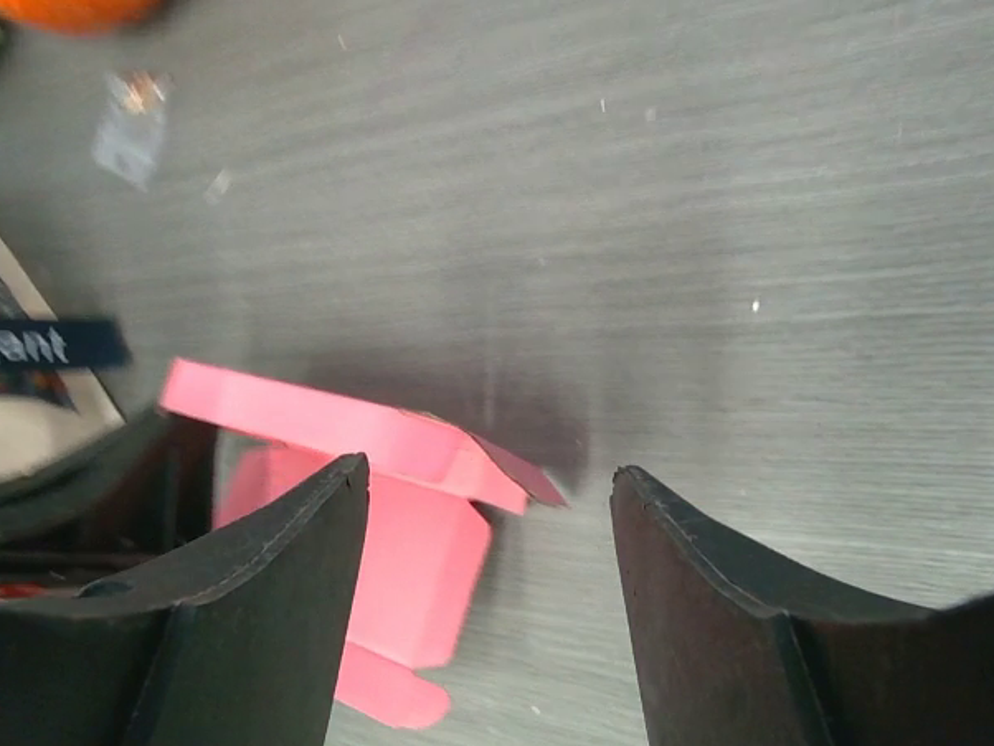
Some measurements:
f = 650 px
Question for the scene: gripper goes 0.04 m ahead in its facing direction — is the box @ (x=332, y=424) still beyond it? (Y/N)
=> Y
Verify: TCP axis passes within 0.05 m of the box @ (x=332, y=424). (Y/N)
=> N
